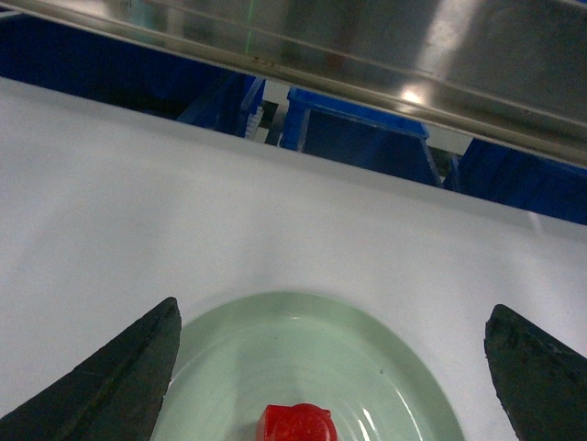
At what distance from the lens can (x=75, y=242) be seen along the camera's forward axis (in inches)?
9.47

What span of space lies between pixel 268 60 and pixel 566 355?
25.8 cm

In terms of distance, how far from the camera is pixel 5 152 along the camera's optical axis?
0.275 metres

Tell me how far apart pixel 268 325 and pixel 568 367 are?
169mm

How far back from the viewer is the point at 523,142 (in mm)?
292

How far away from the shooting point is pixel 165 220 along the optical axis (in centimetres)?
26.6

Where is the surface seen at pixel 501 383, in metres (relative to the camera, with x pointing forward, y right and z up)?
(0.094, 0.052, -0.040)

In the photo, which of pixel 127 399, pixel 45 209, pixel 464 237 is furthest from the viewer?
pixel 464 237

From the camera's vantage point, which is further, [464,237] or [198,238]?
[464,237]

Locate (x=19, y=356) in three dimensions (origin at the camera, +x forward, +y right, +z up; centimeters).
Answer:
(19.2, -14.8, -6.7)

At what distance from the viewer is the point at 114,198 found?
0.269m

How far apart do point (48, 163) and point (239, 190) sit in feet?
0.478

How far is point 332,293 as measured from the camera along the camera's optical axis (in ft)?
0.833

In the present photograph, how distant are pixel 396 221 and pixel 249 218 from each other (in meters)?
0.128

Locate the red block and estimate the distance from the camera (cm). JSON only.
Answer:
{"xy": [297, 424], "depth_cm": 14.6}

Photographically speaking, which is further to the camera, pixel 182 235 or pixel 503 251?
pixel 503 251

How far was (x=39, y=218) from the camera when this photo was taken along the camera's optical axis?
0.807 ft

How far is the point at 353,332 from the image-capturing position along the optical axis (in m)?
0.230
